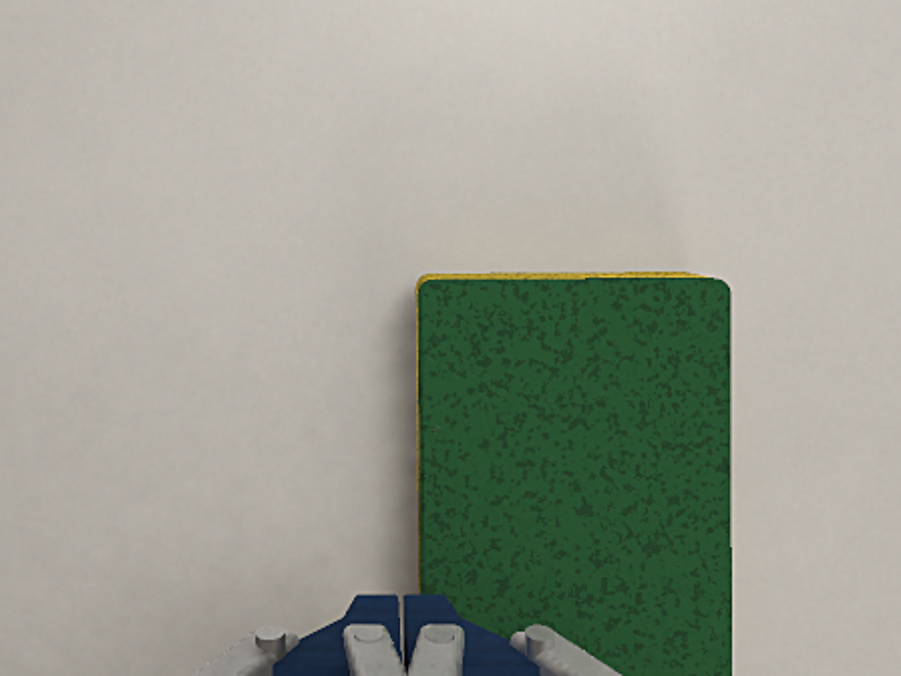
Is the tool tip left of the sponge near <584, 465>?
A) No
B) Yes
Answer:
B
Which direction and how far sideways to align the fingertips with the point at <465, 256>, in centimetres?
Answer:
2.0 centimetres to the right
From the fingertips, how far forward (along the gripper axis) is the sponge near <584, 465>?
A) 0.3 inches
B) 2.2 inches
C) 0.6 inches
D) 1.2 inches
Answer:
B
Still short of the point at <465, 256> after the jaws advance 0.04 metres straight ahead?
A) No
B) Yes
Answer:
B
